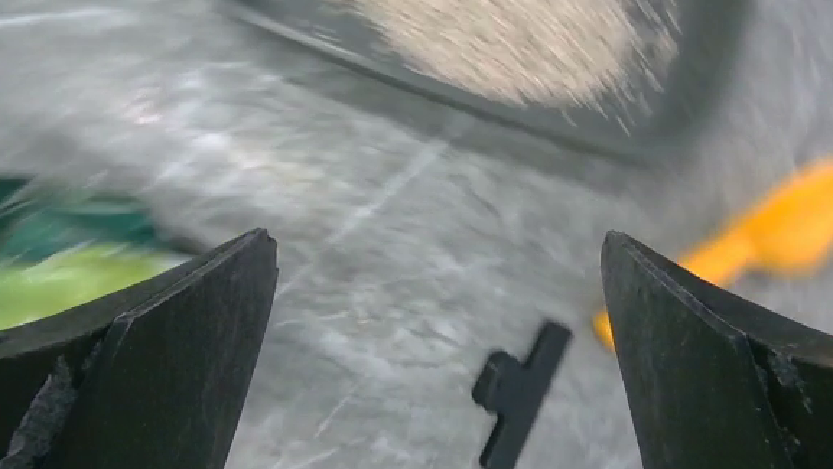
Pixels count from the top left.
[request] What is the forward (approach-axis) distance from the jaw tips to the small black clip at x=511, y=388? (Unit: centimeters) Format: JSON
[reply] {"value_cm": 3.9}
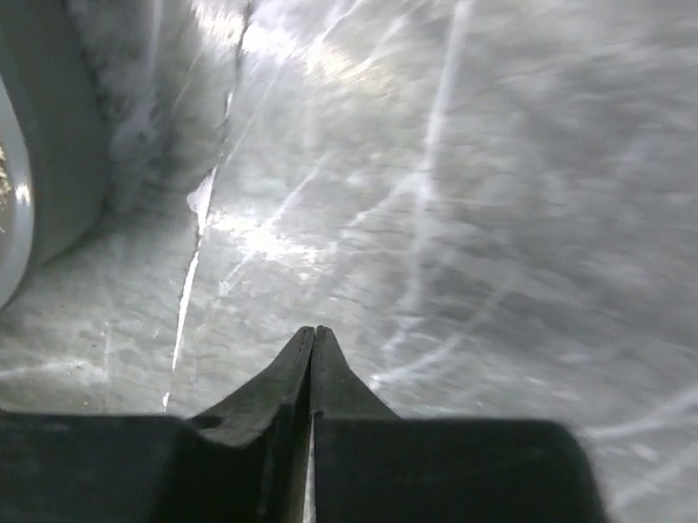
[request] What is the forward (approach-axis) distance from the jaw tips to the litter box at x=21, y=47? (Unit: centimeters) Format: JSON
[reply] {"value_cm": 5.7}
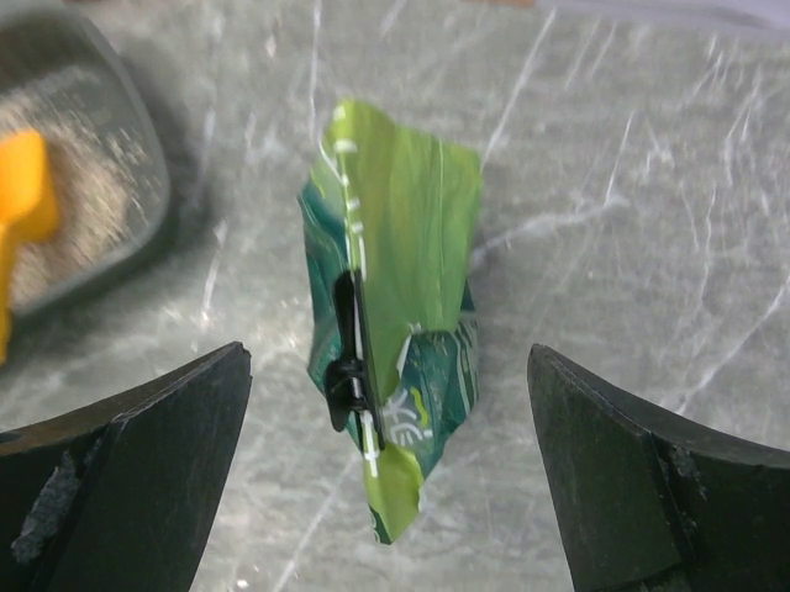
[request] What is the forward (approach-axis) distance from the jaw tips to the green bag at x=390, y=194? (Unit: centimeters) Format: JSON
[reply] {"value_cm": 13.7}
